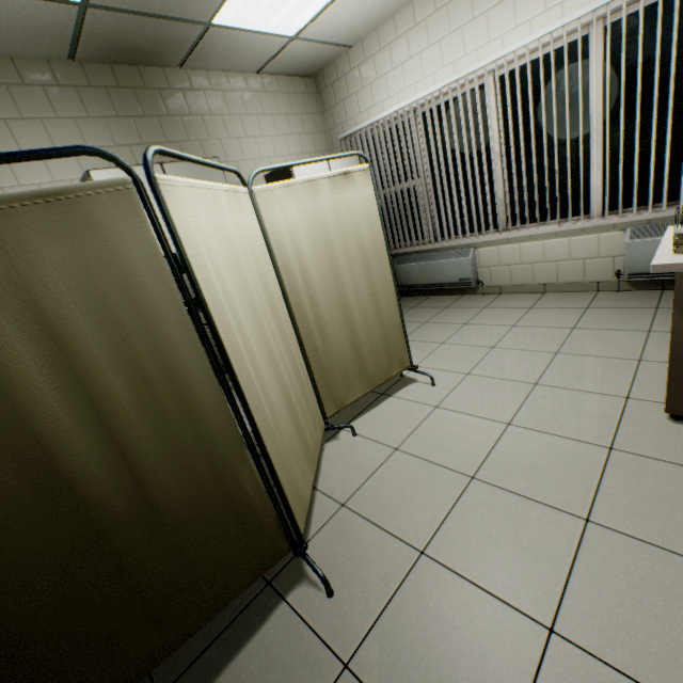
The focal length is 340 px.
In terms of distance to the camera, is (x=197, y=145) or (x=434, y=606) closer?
(x=434, y=606)

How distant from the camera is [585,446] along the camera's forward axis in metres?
1.80

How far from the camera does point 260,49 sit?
12.3 ft

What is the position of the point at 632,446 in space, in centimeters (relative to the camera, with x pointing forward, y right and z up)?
(172, 147, -53)

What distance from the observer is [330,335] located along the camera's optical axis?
2.30 m

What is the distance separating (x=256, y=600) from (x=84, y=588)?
0.72 m

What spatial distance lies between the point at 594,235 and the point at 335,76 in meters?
3.85

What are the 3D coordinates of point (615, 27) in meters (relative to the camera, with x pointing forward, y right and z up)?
(2.90, 2.32, 2.67)

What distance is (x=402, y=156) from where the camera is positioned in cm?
465

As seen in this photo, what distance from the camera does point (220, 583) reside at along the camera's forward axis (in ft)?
4.26

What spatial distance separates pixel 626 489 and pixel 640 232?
9.06ft

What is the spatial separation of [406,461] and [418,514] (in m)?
0.38

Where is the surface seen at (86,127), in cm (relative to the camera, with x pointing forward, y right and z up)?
(318, -237, 199)

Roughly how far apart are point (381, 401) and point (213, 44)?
386cm

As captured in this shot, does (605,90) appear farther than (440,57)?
No

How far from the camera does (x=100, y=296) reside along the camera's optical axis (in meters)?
0.98

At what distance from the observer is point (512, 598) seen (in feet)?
4.11

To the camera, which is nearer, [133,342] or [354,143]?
[133,342]

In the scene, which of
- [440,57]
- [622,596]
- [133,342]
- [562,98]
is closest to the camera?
[133,342]

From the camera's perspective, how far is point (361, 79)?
4.41 metres

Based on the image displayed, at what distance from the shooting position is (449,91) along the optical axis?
373 centimetres

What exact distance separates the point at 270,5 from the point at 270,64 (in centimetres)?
114

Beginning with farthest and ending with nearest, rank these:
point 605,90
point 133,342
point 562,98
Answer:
point 562,98, point 605,90, point 133,342
